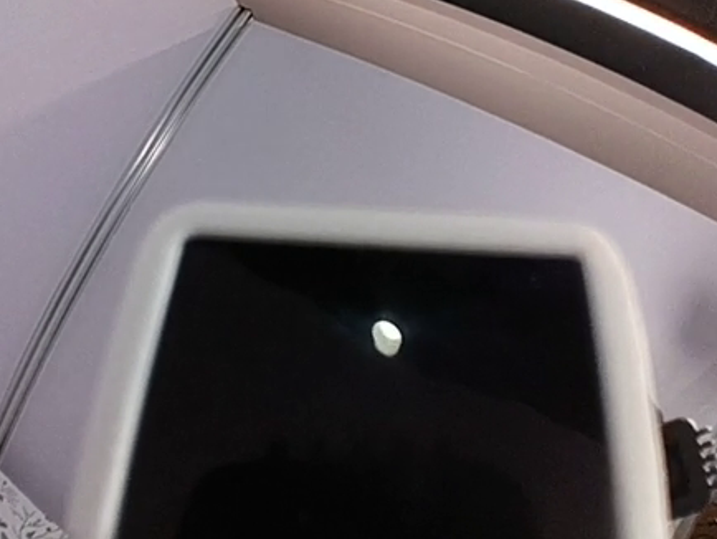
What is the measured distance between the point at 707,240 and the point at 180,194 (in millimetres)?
865

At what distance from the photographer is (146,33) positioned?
781 millimetres

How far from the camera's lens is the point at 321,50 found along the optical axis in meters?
0.934

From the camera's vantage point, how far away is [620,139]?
2303 mm

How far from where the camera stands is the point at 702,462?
168 mm

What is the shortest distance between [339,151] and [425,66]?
1.815 metres

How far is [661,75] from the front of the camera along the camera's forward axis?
226.7 centimetres

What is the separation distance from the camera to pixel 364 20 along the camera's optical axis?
2.550m

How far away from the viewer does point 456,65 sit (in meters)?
2.443

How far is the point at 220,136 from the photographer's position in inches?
36.28

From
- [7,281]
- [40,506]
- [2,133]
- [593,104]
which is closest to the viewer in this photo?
[2,133]

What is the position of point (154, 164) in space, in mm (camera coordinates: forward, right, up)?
(927, -356, 179)

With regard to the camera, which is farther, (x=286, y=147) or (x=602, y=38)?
(x=602, y=38)

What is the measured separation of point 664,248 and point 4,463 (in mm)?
1179

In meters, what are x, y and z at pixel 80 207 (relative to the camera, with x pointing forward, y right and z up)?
(0.841, -0.455, 0.095)

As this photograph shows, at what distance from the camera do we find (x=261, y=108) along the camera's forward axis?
92.3cm

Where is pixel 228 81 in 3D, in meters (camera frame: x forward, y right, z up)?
(0.944, -0.231, 0.330)

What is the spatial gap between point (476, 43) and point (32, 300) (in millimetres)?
2140

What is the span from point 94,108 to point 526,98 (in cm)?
206.0

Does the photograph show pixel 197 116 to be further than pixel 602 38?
No

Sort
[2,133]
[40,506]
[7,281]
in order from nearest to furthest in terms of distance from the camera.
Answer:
[2,133] < [7,281] < [40,506]

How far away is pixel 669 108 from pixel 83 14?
2306 mm

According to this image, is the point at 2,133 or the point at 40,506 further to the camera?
the point at 40,506
